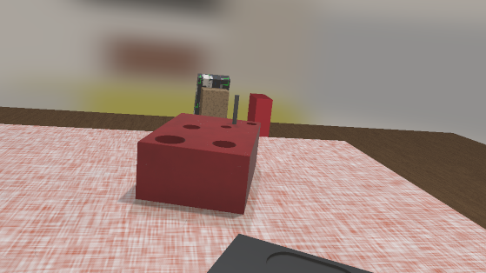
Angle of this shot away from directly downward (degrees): 75
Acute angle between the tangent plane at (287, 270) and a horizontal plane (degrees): 0
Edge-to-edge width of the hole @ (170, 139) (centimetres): 3.9
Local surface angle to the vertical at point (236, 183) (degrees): 0
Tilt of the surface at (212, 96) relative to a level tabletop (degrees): 90
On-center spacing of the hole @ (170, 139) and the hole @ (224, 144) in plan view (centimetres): 7.0
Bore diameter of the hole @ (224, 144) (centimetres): 3.1
